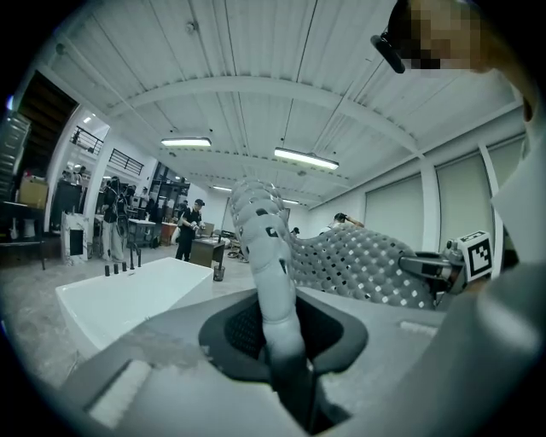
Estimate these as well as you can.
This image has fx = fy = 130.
How far is pixel <202, 189> away from pixel <252, 148>?
(A) 4.4 m (B) 2.0 m
A
Depth of pixel <372, 134> from the viewer?
(A) 1.5 m (B) 0.8 m (C) 2.6 m (D) 0.5 m
A
Assess if pixel <219, 171> is at a larger distance from the camera than pixel <156, 216>.
(A) No (B) Yes
A
What's the depth to pixel <252, 148>?
(A) 1.6 m (B) 2.5 m
B
